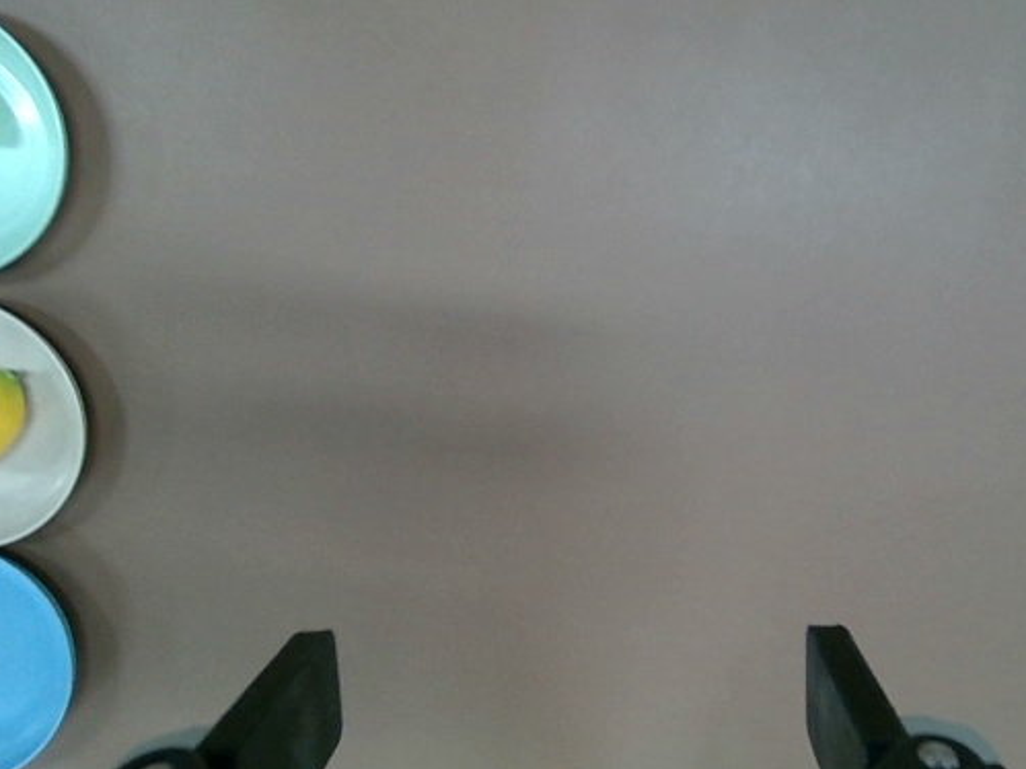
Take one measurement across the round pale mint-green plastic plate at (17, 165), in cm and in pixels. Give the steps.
Real span ≈ 14.9 cm
Opposite edges: (17, 42), (17, 258)
Apparent span = 258 − 42 = 216 px
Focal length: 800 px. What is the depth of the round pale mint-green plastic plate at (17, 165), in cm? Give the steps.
Distance = focal length × real span / apparent span = 800 × 14.9 / 216 = 55.2 cm
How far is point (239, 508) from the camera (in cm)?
62.4
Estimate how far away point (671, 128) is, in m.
0.57
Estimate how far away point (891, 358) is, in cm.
60.2
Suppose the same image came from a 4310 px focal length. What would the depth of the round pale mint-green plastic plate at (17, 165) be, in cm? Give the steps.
Distance = focal length × real span / apparent span = 4310 × 14.9 / 216 = 297.3 cm
